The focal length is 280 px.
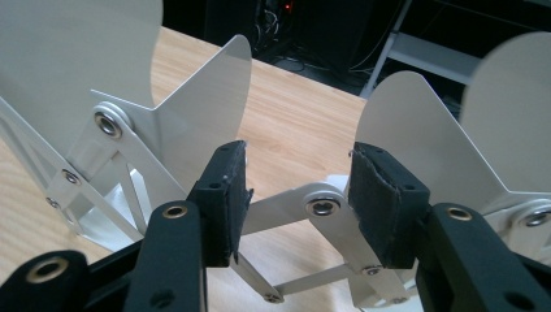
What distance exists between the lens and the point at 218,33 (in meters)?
1.32

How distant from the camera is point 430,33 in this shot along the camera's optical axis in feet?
5.06

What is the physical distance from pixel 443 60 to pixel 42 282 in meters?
1.88

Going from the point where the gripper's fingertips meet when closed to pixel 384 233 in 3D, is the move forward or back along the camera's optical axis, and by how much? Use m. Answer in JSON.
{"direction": "back", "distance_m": 0.033}

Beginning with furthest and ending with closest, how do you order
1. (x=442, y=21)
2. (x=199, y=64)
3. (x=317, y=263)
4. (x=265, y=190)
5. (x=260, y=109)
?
1. (x=442, y=21)
2. (x=199, y=64)
3. (x=260, y=109)
4. (x=265, y=190)
5. (x=317, y=263)

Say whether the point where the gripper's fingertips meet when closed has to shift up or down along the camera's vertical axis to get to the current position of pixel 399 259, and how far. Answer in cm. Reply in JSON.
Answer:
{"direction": "down", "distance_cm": 2.2}

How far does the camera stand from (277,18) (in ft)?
5.47

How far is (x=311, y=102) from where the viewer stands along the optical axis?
1.296ft

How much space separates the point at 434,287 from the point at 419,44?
1.79 meters

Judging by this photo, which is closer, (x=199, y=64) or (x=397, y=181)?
(x=397, y=181)

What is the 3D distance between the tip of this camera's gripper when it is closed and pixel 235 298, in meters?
0.13

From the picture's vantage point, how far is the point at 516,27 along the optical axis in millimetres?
1390

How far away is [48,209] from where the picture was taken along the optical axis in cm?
21.9

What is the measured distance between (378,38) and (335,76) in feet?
1.02

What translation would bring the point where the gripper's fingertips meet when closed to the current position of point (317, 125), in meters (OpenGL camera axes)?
(0.045, 0.045, -0.245)

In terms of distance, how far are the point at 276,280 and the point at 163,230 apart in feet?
0.55

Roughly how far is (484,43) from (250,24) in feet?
4.04

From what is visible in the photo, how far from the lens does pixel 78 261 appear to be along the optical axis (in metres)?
0.06

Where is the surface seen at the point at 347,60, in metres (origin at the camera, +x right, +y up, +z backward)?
(0.392, 0.514, -1.519)

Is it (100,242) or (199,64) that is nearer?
(100,242)

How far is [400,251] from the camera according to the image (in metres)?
0.08

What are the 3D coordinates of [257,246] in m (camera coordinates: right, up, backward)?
(-0.014, -0.073, -0.227)

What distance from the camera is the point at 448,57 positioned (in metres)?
1.54

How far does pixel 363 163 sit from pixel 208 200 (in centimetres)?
5.1

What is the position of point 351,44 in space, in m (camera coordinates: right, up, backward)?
(0.397, 0.576, -1.461)

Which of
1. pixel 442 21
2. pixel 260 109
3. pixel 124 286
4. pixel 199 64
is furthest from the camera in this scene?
pixel 442 21

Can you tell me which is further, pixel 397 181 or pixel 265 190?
pixel 265 190
